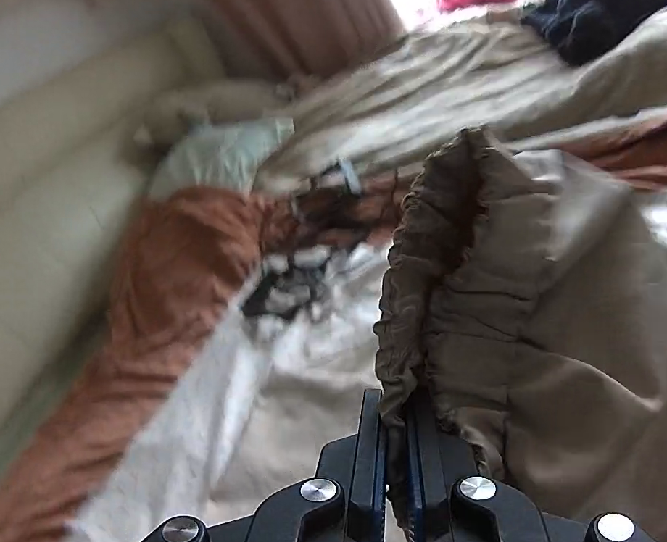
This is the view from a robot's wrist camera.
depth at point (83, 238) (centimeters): 101.1
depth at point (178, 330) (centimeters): 77.7
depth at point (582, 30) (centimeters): 70.4
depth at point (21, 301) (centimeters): 85.0
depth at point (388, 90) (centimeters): 105.3
